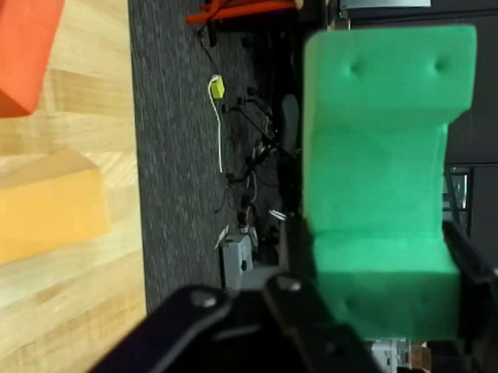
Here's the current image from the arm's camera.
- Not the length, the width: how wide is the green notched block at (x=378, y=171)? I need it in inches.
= 1.5
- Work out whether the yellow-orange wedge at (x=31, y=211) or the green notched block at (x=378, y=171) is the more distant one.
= yellow-orange wedge
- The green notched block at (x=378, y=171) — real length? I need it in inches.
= 3.1
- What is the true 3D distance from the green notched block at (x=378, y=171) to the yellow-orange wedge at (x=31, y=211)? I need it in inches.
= 7.7
